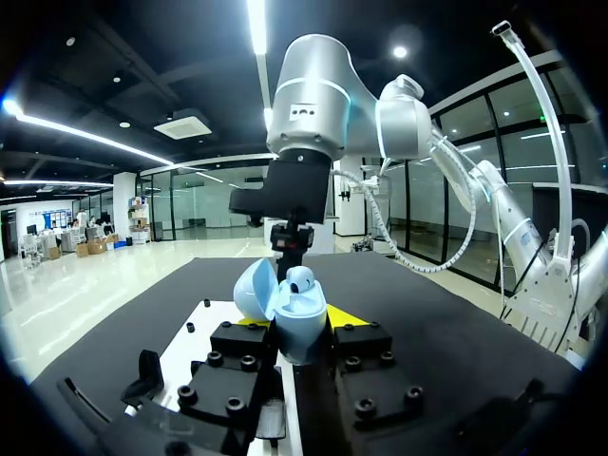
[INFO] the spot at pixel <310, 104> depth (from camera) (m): 0.181
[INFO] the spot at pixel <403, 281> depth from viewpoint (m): 0.415
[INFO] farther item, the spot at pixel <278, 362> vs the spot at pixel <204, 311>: spot at pixel <204, 311>
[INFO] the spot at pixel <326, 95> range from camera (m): 0.182
